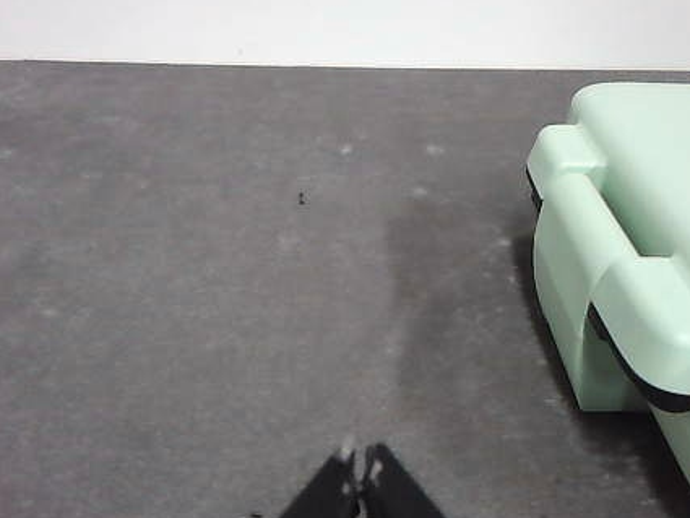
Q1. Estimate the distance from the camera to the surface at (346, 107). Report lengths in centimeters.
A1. 60.7

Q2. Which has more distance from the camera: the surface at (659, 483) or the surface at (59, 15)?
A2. surface at (59, 15)

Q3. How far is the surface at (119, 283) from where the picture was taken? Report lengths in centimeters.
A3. 38.0

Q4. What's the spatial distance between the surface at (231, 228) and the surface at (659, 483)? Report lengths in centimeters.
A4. 26.4

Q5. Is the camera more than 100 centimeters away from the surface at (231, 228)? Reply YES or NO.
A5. NO.

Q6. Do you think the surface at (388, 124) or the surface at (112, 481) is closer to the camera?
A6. surface at (112, 481)

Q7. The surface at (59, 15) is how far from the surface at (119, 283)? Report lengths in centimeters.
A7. 39.7

